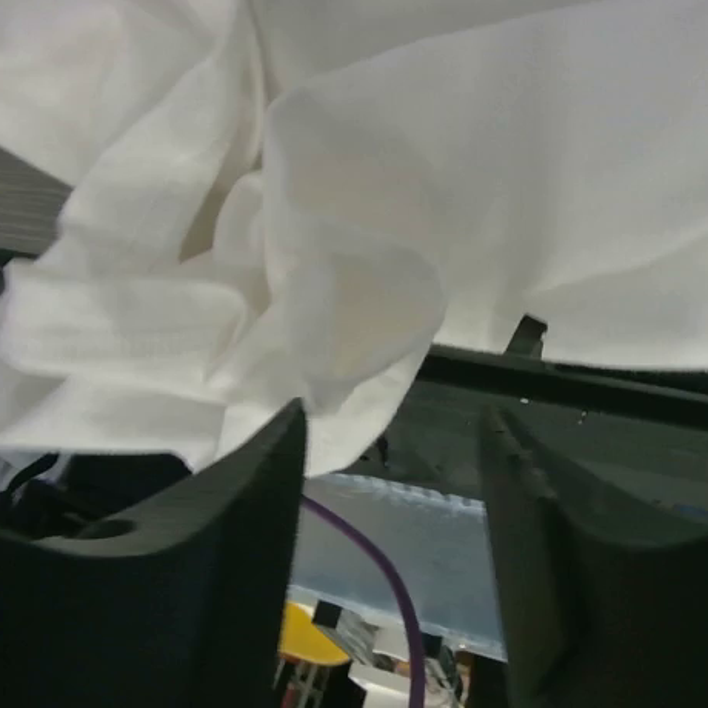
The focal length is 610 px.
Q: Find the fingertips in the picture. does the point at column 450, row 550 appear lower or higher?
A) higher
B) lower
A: B)
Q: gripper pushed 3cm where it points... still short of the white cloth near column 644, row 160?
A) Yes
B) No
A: B)
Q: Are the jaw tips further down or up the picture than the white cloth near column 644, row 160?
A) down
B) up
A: A)
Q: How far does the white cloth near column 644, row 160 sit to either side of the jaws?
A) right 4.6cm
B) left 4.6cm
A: A)
